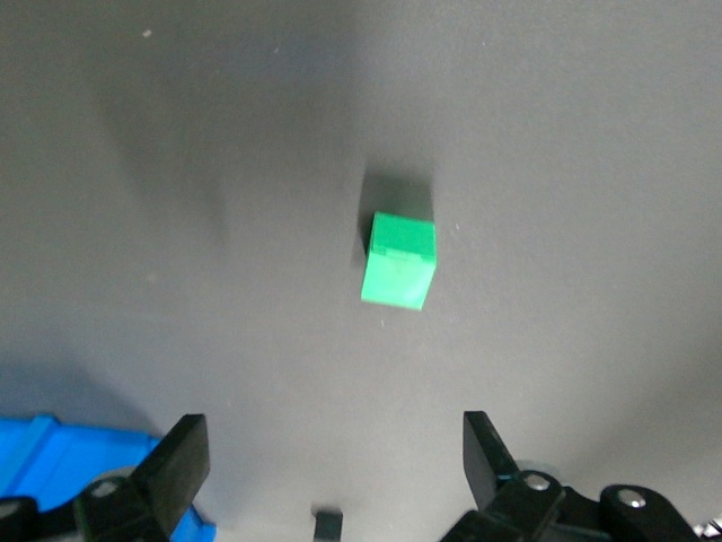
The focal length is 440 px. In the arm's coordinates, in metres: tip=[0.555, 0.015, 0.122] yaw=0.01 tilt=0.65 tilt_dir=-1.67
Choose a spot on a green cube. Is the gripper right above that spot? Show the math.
Green cube: pixel (402, 247)
Where the gripper would land: (364, 237)
Offset right in the image ≈ 0.022 m
Offset up in the image ≈ 0.015 m, after correcting for the viewing angle (in raw pixels, the point is below the landing spot)
Image right, in the arm's axes = (cos(yaw), sin(yaw)) = (cos(0.01), sin(0.01)) = (1.000, 0.010)
Image up, in the arm's axes = (-sin(yaw), cos(yaw)) = (-0.010, 1.000)
Move = offset right × image right + offset up × image up = 0.022 × (1.000, 0.010) + 0.015 × (-0.010, 1.000) = (0.022, 0.015) m
New position = tip + move = (0.555, 0.015) + (0.022, 0.015) = (0.577, 0.030) m
Length of the move = √(0.022² + 0.015²) = 0.027 m
Lined up (within 0.02 m)? 0.027 ≥ 0.02, so no
